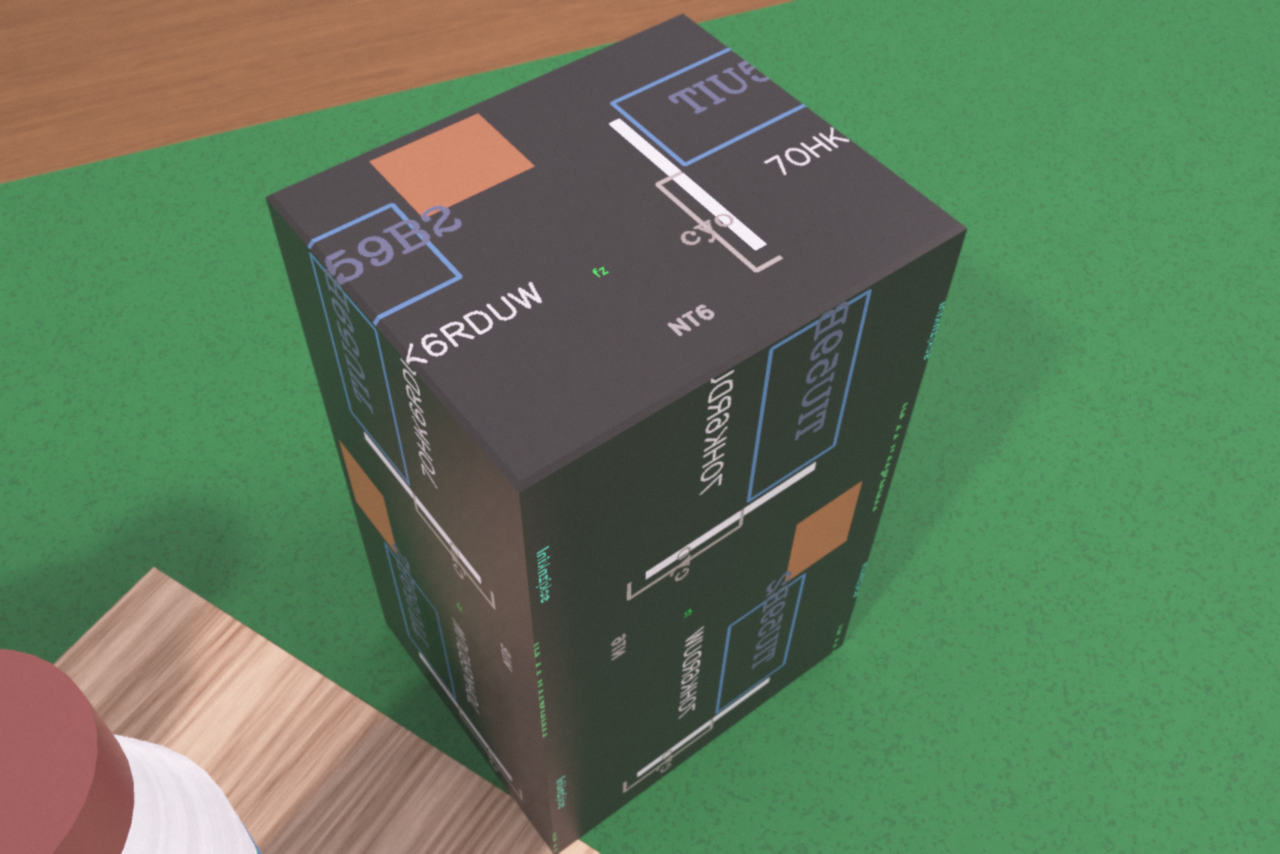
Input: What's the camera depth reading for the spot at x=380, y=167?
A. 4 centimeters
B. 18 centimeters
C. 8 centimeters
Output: B
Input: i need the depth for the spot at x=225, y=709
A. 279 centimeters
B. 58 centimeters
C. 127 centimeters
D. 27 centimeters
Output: D
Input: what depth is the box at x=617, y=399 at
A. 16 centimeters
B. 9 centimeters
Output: A
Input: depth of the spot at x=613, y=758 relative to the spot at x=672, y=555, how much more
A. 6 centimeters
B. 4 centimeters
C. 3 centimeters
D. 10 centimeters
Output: B
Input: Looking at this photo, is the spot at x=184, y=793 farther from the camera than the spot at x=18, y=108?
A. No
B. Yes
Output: A
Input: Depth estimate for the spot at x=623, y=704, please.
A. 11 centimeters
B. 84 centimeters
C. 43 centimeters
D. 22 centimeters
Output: D
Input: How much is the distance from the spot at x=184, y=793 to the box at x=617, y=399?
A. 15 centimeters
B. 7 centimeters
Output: B
